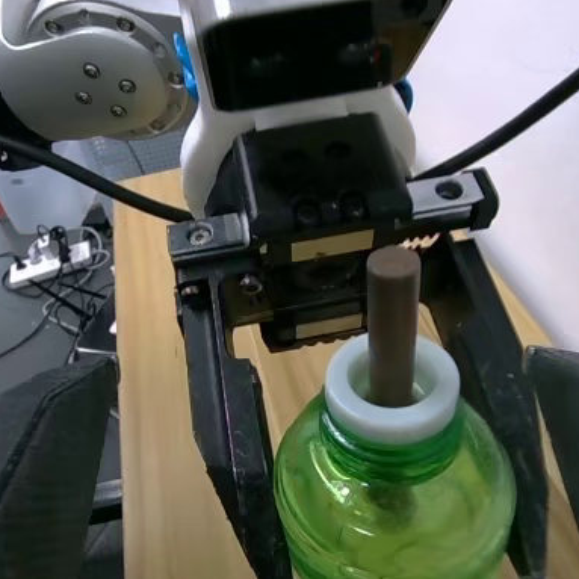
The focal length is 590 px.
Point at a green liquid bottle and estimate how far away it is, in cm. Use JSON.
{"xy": [396, 498], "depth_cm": 9.7}
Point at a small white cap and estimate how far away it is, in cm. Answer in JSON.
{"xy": [410, 424], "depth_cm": 8.6}
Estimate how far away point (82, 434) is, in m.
0.085
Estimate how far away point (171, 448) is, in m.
0.380
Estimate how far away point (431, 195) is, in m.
0.136
